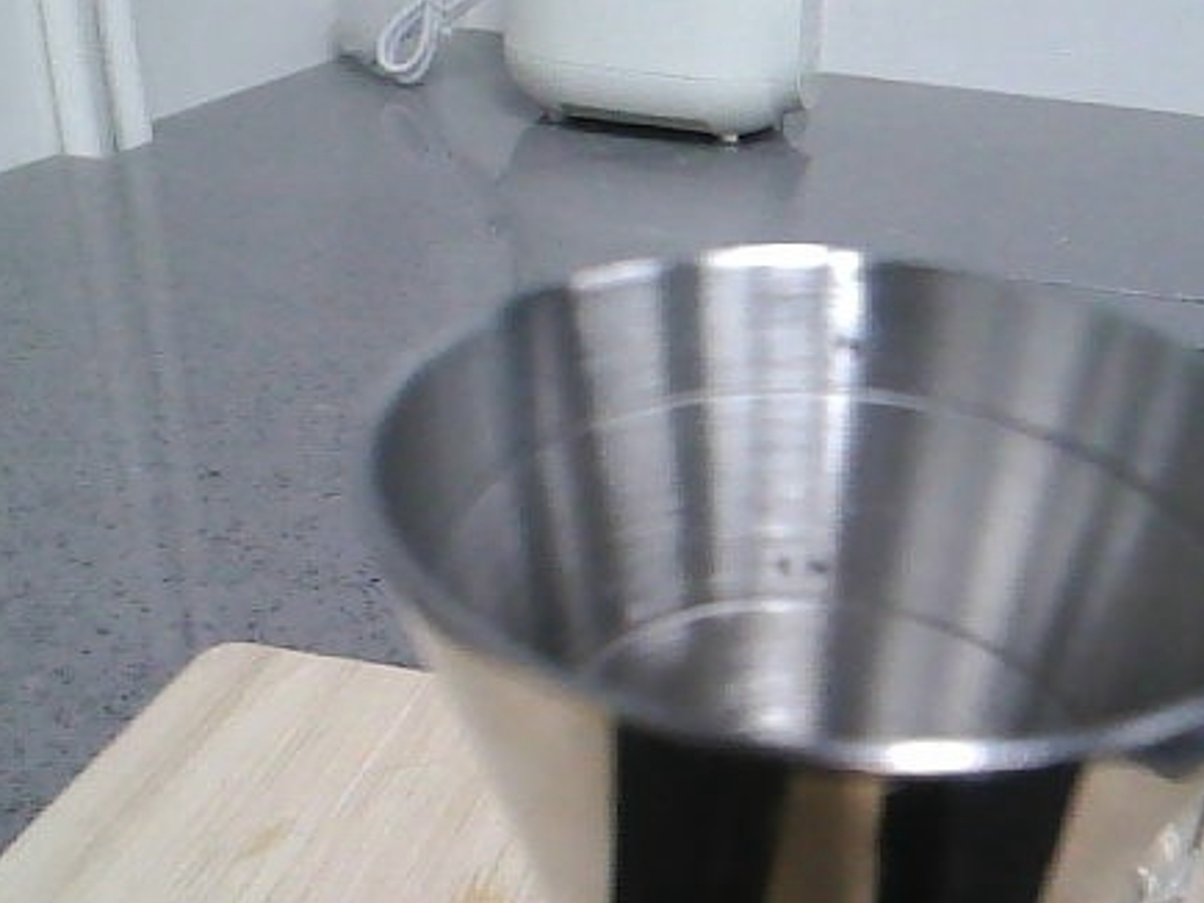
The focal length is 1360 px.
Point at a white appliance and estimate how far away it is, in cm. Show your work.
Position in the image: (687, 65)
Endpoints: (510, 69), (812, 69)
Span in the image = 812 - 510 = 302 px
True span: about 20.8 cm
Distance = focal length * true span / span in the image = 1360 * 20.8 / 302 = 93.7 cm
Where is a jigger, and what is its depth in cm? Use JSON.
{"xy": [817, 571], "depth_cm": 11.3}
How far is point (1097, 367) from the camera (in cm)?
9.8
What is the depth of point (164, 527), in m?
0.408
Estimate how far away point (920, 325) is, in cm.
10.3
